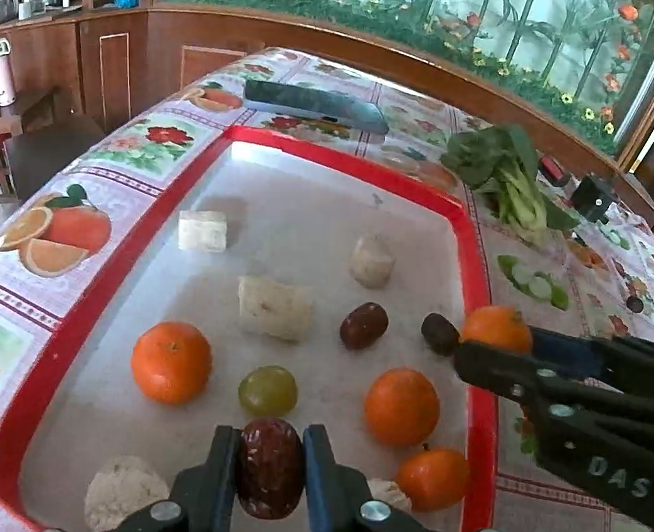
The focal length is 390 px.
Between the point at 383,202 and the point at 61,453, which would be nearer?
the point at 61,453

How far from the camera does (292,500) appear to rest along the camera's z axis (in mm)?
96

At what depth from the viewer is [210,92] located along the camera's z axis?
0.384m

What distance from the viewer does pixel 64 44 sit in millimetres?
918

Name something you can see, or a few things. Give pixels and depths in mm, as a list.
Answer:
- red tray [98, 307]: 160 mm
- green grape [268, 389]: 153 mm
- dark red date [269, 467]: 96 mm

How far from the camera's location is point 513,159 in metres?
0.401

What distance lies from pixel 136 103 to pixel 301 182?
1.258 meters

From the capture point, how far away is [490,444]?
0.156m

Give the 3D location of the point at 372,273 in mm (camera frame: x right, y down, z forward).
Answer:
(27, 4, 231)

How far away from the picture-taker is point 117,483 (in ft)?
0.331

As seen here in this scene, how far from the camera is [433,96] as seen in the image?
1155 mm

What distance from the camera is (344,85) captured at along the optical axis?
0.514 metres

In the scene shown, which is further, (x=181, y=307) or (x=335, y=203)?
(x=335, y=203)

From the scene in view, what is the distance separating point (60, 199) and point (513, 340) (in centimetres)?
28.0

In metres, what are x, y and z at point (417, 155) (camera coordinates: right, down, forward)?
(0.102, -0.125, 0.413)

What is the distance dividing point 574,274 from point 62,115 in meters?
1.528

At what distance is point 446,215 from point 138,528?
0.981ft

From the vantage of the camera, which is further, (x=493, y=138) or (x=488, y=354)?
(x=493, y=138)
